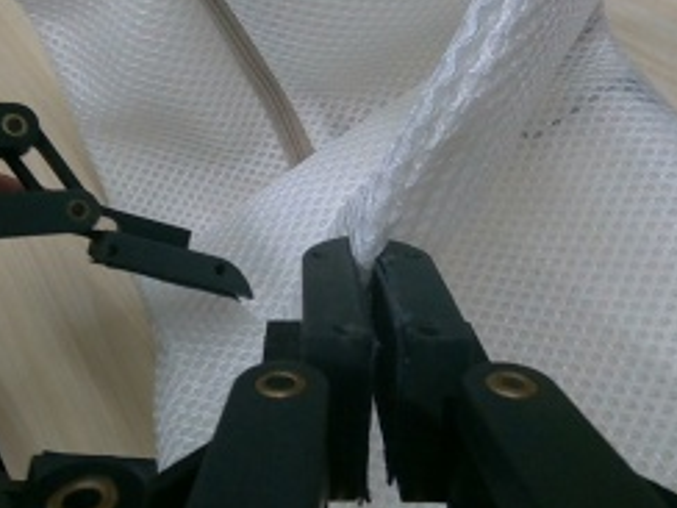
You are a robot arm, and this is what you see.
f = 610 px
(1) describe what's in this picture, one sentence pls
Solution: Black gripper jaws are pinching a fold of white material lying on a light wood-look surface, with part of another black gripper reaching in from the left.
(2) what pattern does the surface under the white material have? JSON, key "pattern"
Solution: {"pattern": "wood grain"}
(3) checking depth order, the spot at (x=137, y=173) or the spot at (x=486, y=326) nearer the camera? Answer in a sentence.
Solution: The nearer one is the spot at (x=486, y=326).
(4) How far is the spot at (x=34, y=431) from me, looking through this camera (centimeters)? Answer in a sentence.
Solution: The camera is 22.8 cm from the spot at (x=34, y=431).
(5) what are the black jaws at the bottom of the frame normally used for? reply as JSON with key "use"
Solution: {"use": "gripping and holding objects"}
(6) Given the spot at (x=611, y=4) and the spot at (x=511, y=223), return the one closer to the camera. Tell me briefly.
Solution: The spot at (x=511, y=223), it seems.
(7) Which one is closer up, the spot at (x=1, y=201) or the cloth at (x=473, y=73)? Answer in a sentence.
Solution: The cloth at (x=473, y=73) is closer to the camera.
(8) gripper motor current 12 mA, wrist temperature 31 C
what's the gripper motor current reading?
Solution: 12 mA
